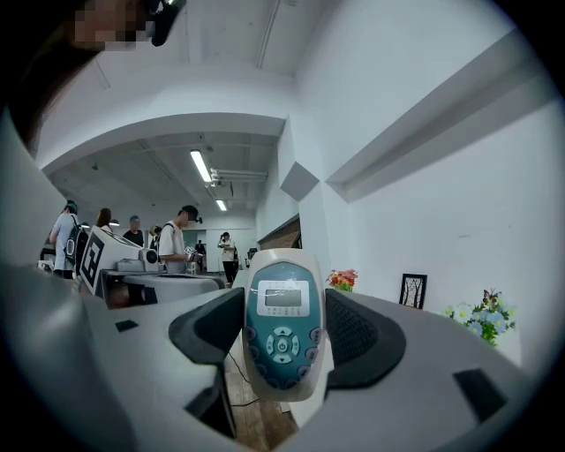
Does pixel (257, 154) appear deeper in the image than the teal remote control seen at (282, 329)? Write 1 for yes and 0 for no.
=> 1
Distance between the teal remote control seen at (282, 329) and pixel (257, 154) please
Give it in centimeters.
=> I get 314.5 centimeters.
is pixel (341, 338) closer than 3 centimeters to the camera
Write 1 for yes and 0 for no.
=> 0
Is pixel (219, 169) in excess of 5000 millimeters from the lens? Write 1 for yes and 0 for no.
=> 0
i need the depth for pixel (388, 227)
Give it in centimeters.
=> 56.0 centimeters from the camera.
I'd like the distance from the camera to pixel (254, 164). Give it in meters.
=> Estimated at 3.049 meters.
